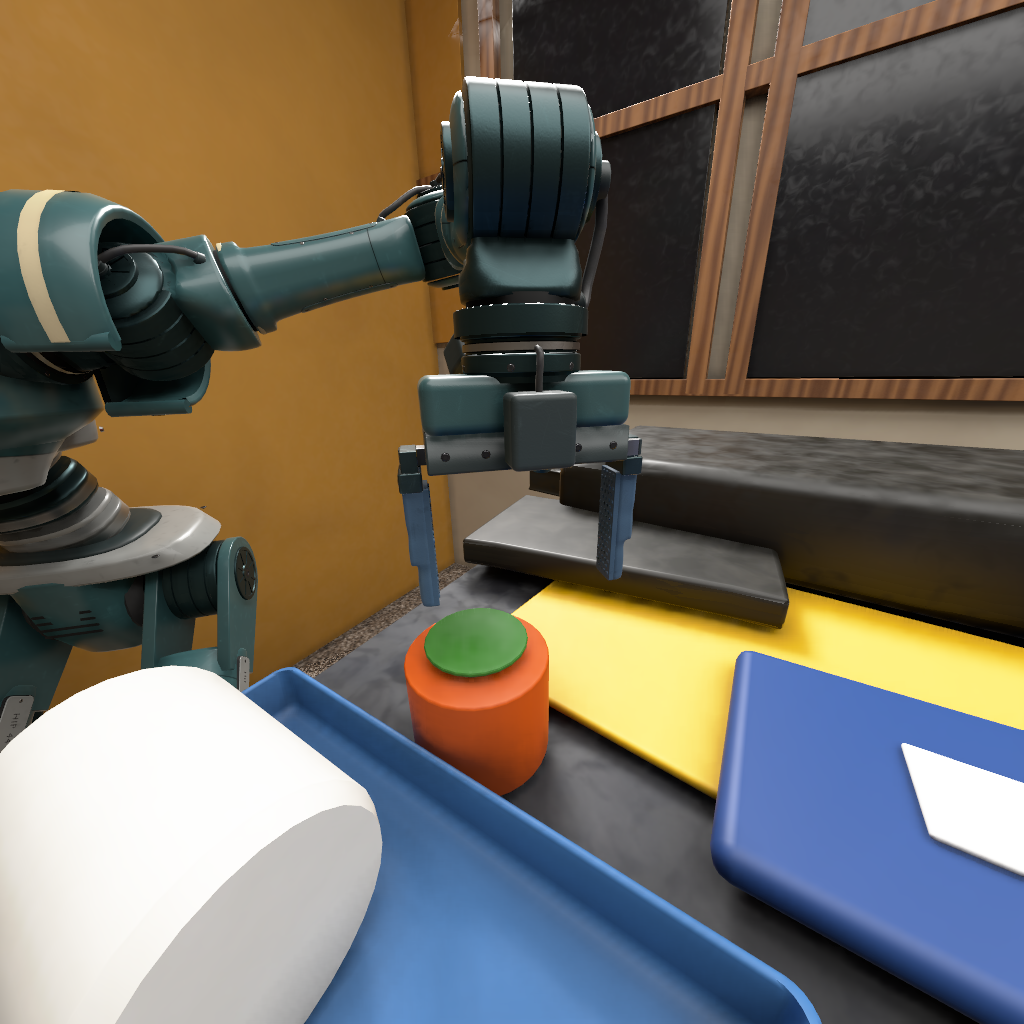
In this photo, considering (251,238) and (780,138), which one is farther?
(251,238)

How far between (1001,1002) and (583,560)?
1.111ft

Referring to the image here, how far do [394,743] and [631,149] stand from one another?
1.586 metres

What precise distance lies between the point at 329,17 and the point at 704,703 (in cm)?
198.3

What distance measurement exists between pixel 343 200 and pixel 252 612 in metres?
1.380

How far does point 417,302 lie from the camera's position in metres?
1.661

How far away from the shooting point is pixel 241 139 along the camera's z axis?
3.496ft

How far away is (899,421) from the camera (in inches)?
42.26

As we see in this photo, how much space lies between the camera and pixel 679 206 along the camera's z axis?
1161mm

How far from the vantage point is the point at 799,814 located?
8.19 inches

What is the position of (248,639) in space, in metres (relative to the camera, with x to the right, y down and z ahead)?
(-0.410, 0.198, 0.622)

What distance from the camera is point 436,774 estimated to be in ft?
0.767

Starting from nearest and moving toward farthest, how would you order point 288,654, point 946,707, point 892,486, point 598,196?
point 598,196
point 946,707
point 892,486
point 288,654

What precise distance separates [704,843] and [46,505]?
28.83 inches

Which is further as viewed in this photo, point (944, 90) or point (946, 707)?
point (944, 90)

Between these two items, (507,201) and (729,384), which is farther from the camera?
(729,384)

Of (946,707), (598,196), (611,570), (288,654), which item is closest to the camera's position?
(598,196)

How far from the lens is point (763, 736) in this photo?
25.1cm

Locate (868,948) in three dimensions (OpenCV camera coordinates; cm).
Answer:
(14.8, 18.1, 16.6)

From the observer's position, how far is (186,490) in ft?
3.573

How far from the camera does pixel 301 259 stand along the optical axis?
37.8 centimetres

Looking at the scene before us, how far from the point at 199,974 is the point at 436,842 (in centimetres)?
12.5

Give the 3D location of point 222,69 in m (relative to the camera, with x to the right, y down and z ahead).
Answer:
(-0.730, -1.116, 1.009)
